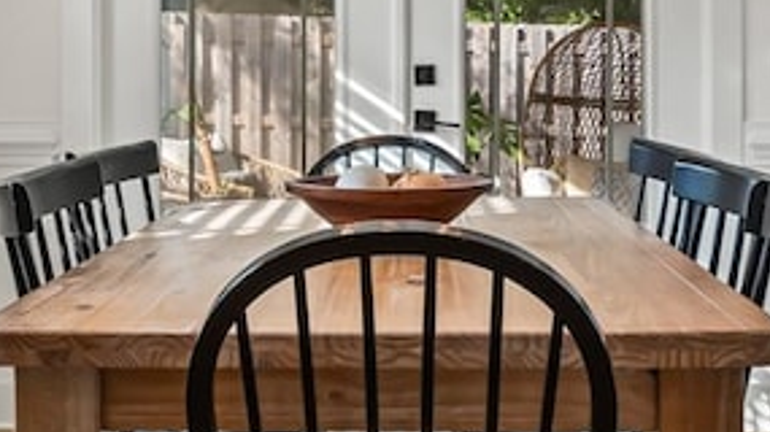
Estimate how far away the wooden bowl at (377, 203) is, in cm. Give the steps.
Opposite edges: (287, 190), (491, 186)
Physical size ≈ 32.6 cm
Apparent size = √((491 − 287)² + (190 − 186)²) = 204 px
Focal length ≈ 1360 px
Distance from the camera = focal length × physical size ÷ apparent size = 1360 × 32.6 ÷ 204 = 217.3 cm
